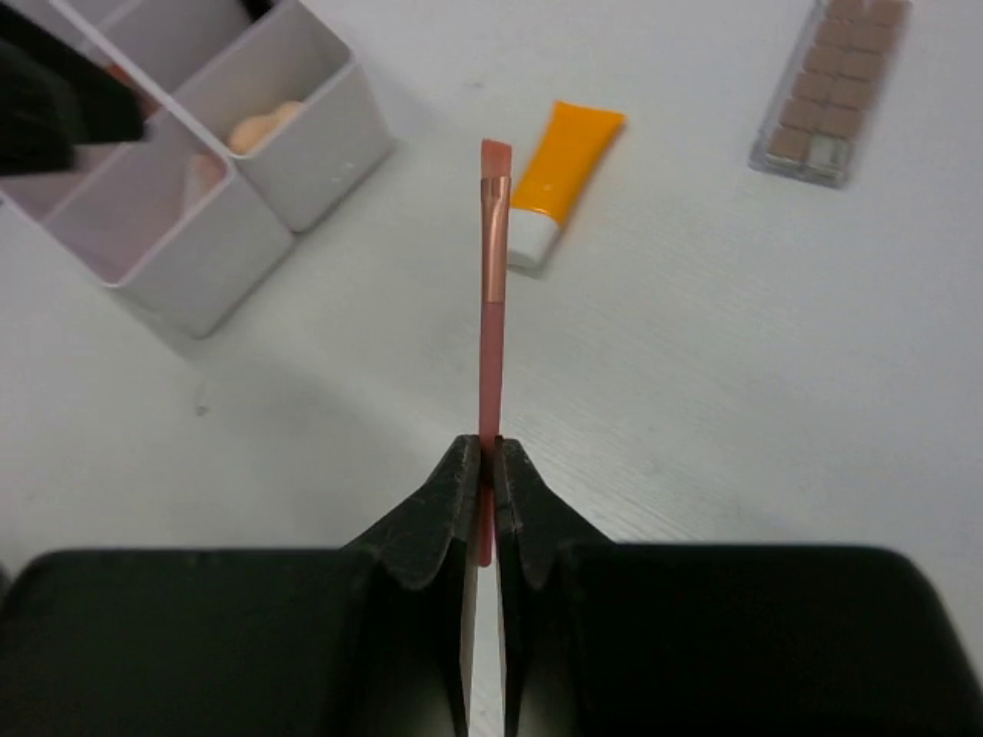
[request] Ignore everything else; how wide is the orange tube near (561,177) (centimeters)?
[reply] 3.4 cm
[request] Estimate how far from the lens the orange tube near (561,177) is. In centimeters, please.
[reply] 34.0 cm
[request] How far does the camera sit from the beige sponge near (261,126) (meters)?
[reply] 0.342 m
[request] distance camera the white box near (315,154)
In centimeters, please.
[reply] 35.4 cm
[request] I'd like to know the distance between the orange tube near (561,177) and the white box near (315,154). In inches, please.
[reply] 5.7 in
